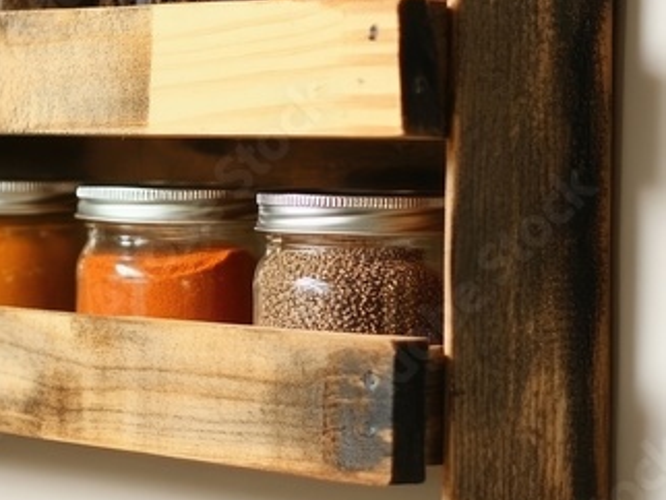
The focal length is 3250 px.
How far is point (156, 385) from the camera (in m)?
1.24
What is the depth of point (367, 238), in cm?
120.8
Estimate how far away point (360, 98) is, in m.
1.16
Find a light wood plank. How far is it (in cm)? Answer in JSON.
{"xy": [532, 104], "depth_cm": 118.8}
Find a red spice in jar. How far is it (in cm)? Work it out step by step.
Pixel: (170, 286)
Edges: (79, 286), (251, 286)
Span in pixels = 251 - 79 = 172 px
Actual span ≈ 6.7 cm
Distance from the camera = focal length × actual span / span in pixels = 3250 × 6.7 / 172 = 126.6 cm
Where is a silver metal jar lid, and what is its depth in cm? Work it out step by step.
Pixel: (348, 211)
Edges: (257, 211), (441, 213)
Span in pixels = √((441 - 257)² + (213 - 211)²) = 184 px
Actual span ≈ 6.8 cm
Distance from the camera = focal length × actual span / span in pixels = 3250 × 6.8 / 184 = 120.1 cm
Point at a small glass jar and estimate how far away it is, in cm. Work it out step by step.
Pixel: (350, 263)
Edges: (263, 257), (441, 271)
Span in pixels = √((441 - 263)² + (271 - 257)²) = 179 px
Actual span ≈ 6.6 cm
Distance from the camera = focal length × actual span / span in pixels = 3250 × 6.6 / 179 = 119.8 cm
